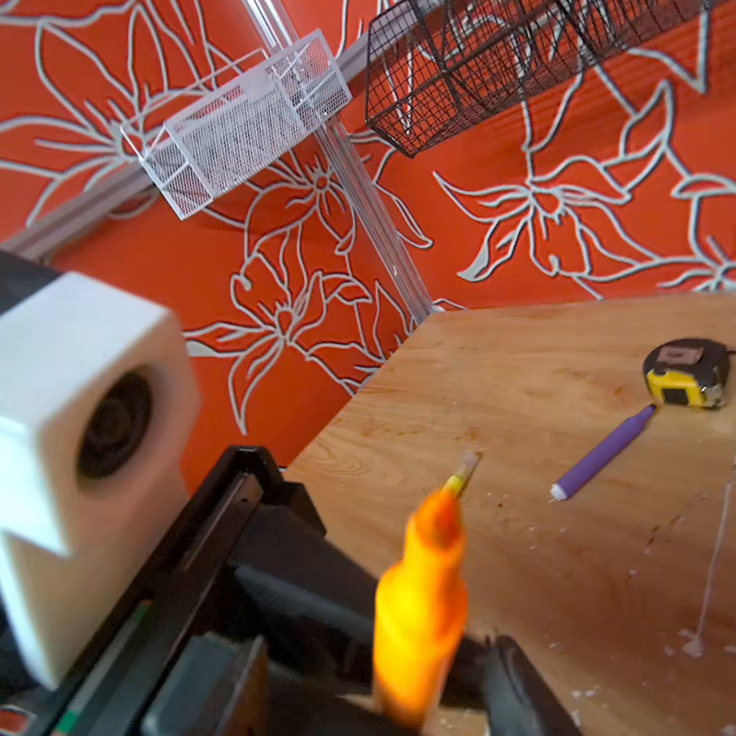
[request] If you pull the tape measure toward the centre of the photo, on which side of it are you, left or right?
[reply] left
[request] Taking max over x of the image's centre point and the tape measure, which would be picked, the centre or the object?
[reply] the object
